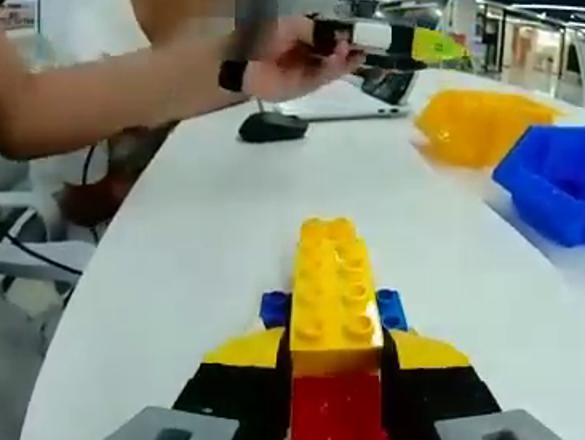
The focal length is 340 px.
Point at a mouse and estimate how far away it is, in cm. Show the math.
Location: (266, 127)
Opposite edges: (240, 128), (307, 128)
Apparent size = 307 − 240 = 67 px
Physical size ≈ 9.6 cm
Distance from the camera = focal length × physical size ÷ apparent size = 340 × 9.6 ÷ 67 = 48.7 cm
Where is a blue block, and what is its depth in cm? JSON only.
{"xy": [389, 303], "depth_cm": 13.5}
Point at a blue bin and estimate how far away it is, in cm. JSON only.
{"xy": [581, 183], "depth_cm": 32.0}
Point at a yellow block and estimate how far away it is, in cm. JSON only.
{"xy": [336, 338], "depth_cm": 10.3}
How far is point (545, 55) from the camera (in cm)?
454.8
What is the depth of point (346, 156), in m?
0.42
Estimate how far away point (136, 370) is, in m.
0.13
